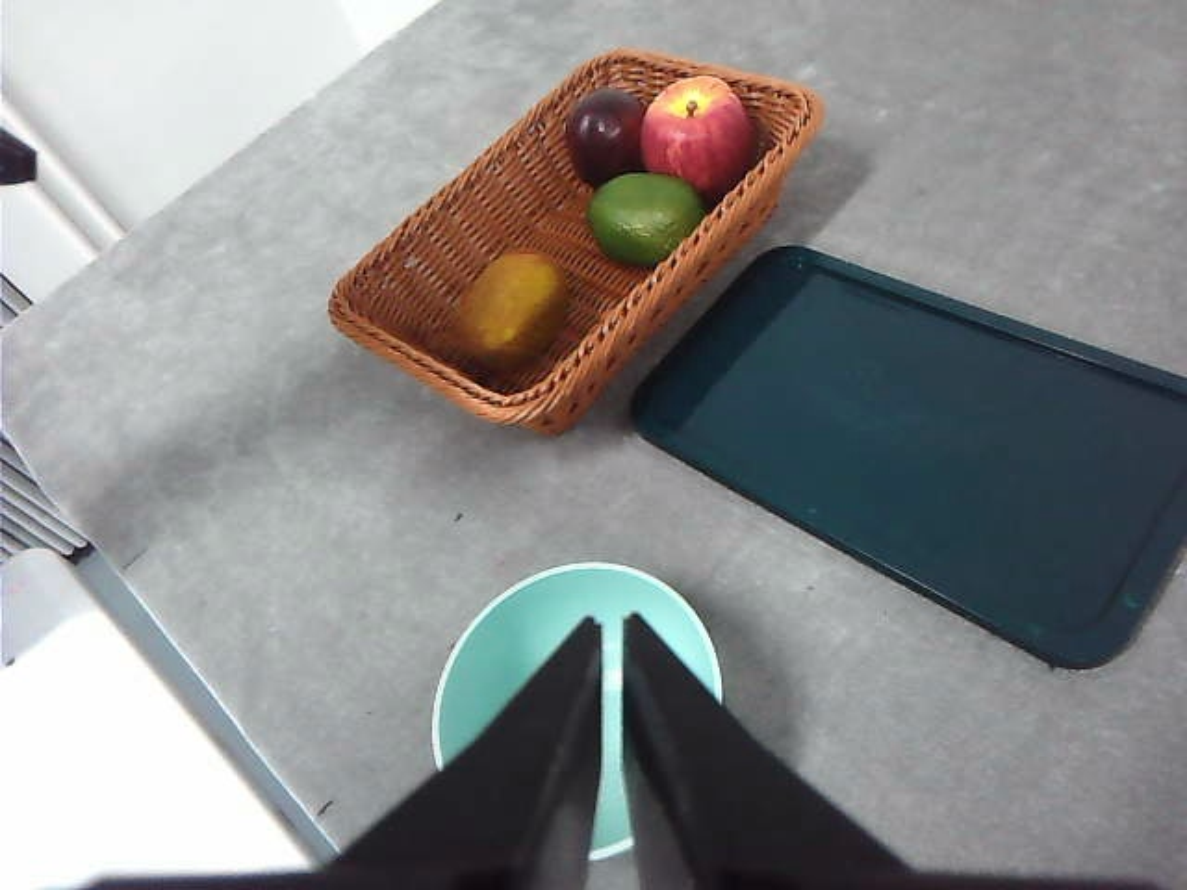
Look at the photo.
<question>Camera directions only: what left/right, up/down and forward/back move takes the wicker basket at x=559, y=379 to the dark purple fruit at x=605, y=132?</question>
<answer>right by 2.4 cm, up by 16.6 cm, forward by 10.7 cm</answer>
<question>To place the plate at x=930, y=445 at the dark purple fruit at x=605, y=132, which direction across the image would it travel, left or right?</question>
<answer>left</answer>
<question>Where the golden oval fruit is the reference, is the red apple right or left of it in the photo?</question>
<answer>right</answer>
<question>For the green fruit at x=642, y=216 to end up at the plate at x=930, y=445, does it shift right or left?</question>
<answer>right</answer>
